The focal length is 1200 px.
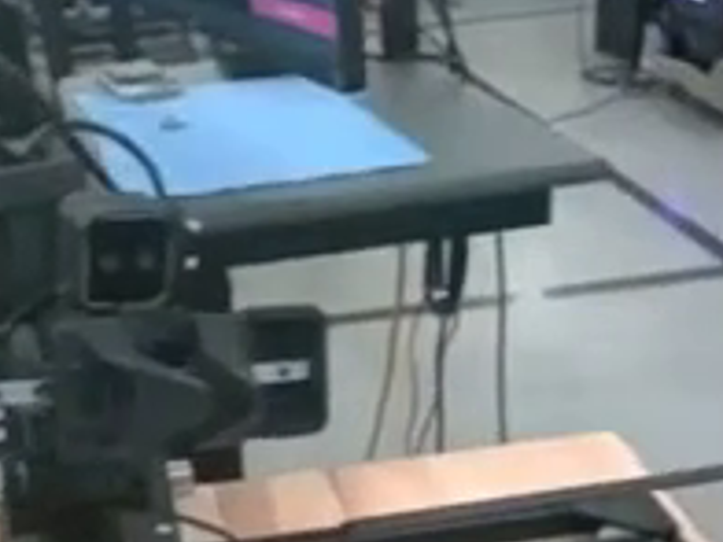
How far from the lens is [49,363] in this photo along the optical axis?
20.20 inches

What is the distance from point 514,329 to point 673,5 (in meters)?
2.186

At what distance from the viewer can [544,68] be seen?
5.441 meters

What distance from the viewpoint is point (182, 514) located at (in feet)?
2.704

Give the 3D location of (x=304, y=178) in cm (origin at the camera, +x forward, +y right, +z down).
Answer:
(109.9, -5.6, -8.0)

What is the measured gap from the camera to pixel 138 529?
2.369 ft

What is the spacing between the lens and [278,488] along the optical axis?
86.0 centimetres

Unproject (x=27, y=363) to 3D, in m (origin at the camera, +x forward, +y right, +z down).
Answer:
(0.517, -0.149, 0.041)

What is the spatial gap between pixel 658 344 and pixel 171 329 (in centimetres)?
264.4

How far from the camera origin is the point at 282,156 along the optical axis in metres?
1.162

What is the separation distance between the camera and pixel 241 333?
54.5cm

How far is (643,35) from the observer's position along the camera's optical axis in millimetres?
5027

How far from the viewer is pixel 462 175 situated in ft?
3.590

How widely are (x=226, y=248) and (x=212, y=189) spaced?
0.064m

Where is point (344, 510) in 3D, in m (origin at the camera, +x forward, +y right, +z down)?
(0.835, -0.014, 0.169)
